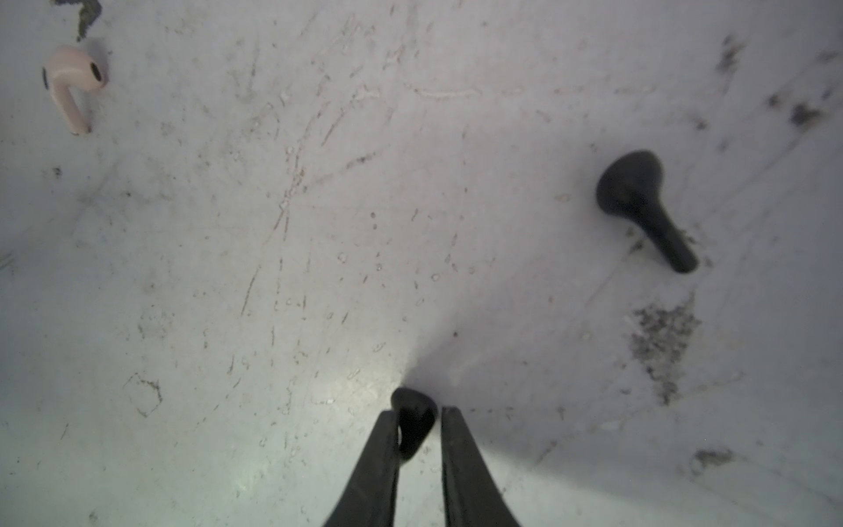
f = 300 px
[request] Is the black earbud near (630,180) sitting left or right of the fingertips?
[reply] The black earbud near (630,180)? right.
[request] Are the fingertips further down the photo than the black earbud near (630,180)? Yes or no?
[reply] Yes.
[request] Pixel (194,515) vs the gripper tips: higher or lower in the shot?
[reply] Pixel (194,515) is lower in the shot.
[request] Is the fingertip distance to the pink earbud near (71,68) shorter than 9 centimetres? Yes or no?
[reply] No
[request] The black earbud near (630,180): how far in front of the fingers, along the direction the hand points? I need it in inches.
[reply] Looks like 0.4 inches.
